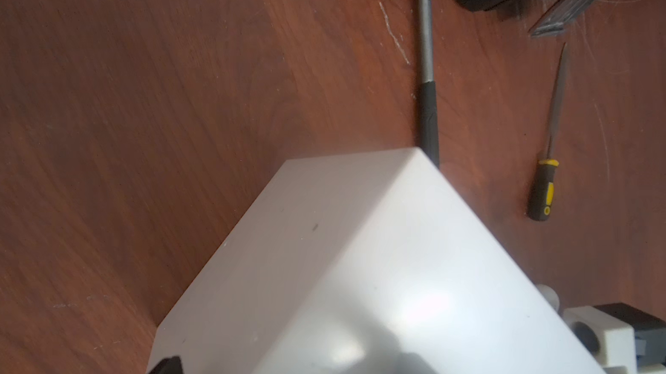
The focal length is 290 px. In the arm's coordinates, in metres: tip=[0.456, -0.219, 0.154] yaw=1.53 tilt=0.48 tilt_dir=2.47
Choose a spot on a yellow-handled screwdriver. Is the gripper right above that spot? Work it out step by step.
Yellow-handled screwdriver: at (540, 199)
Going straight down, the gripper lands at: (292, 360)
Offset right in the picture ~ 0.317 m
Offset up in the picture ~ 0.029 m
Picture right, in the arm's axes = (cos(yaw), sin(yaw)) = (cos(1.53), sin(1.53)) = (0.041, 0.999)
Picture up, in the arm's axes = (-sin(yaw), cos(yaw)) = (-0.999, 0.041)
Move = offset right * picture right + offset up * picture up = 0.317 * (0.041, 0.999) + 0.029 * (-0.999, 0.041) = (-0.016, 0.318) m
Goal = tip + move = (0.456, -0.219) + (-0.016, 0.318) = (0.440, 0.099) m
Length of the move = sqrt((-0.016)**2 + 0.318**2) = 0.318 m
Lined up (within 0.02 m)? 0.318 >= 0.02, so no
